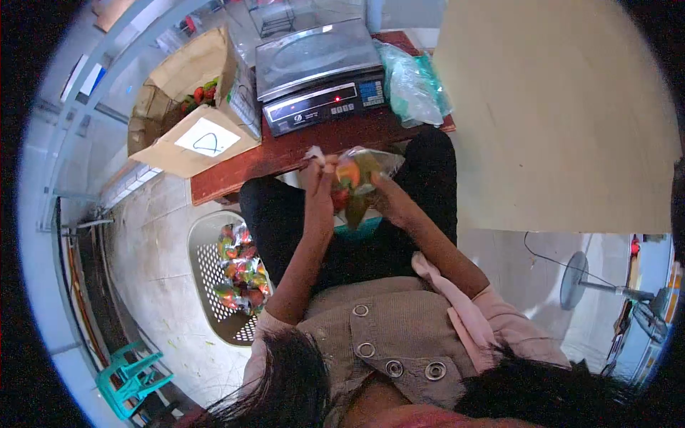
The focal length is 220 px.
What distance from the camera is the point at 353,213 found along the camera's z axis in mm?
401

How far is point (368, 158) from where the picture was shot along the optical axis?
1.238 ft

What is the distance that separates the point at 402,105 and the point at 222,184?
579mm

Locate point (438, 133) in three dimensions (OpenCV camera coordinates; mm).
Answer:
(219, -194, 505)

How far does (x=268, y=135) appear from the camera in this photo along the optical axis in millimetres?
579

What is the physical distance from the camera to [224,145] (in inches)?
19.11

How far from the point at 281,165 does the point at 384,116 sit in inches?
12.29

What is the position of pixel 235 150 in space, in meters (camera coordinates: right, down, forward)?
(-0.352, -0.180, 0.577)

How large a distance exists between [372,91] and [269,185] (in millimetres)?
378

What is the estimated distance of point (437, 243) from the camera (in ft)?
1.228

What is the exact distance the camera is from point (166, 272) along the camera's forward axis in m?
1.022

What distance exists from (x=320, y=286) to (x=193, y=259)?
58.2cm

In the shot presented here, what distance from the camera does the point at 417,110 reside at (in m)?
0.539

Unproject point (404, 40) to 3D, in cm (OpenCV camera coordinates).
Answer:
(18.1, -58.4, 57.3)

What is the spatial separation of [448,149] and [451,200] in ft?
0.425

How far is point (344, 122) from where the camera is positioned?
0.558 m

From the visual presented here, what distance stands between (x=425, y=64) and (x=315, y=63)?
0.344 m

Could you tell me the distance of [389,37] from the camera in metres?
0.562
